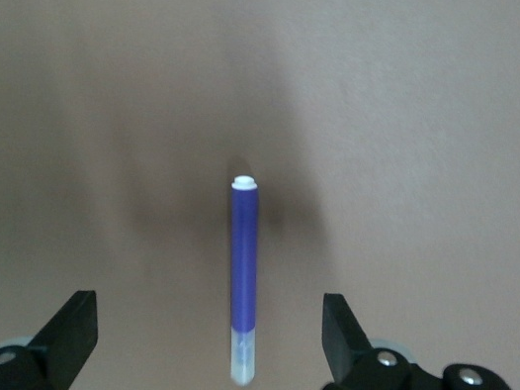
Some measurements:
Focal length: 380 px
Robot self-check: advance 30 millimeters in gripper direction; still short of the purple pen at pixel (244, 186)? yes
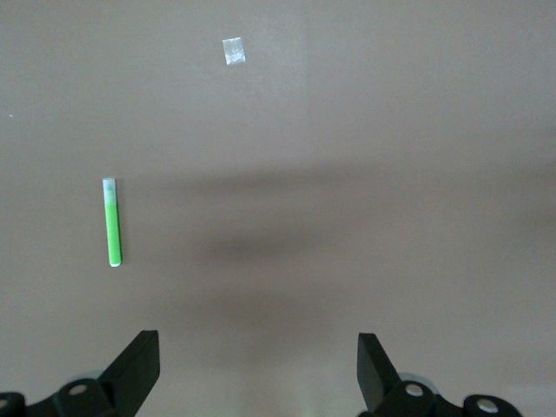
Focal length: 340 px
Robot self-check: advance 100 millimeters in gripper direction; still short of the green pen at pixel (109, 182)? yes
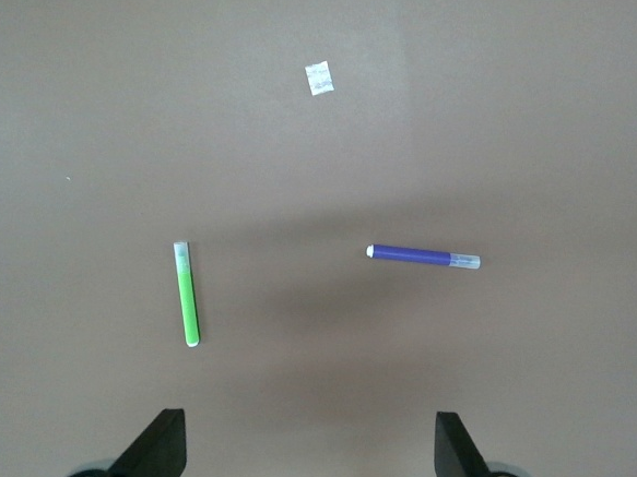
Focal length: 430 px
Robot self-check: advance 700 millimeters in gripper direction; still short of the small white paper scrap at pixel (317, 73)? no
